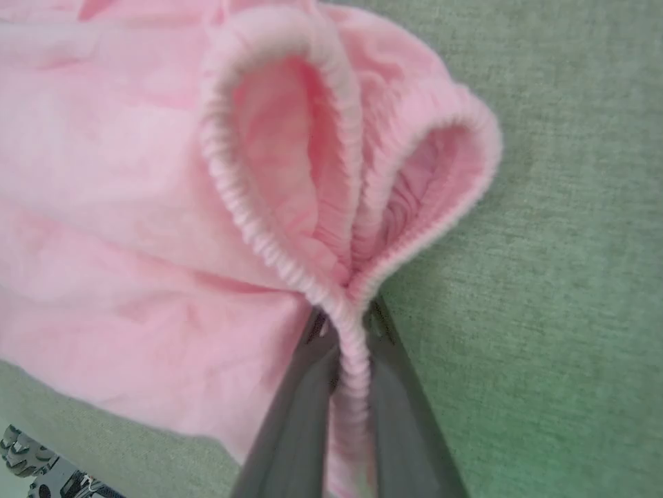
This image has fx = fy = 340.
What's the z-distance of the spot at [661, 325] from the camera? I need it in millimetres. around 71 mm
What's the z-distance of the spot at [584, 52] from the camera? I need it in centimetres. around 7.5 cm
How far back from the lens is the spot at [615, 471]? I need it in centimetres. around 7.4 cm
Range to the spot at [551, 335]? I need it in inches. around 3.1 in
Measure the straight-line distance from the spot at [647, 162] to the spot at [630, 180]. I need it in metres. around 0.005 m
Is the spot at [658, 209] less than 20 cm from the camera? yes
